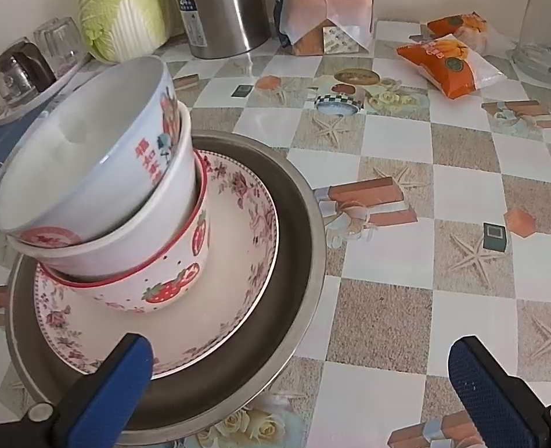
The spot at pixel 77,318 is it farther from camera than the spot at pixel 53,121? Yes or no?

Yes

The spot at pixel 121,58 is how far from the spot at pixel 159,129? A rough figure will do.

0.46 m

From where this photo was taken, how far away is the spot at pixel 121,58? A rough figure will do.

0.49 m

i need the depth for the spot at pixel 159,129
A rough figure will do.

0.14 m

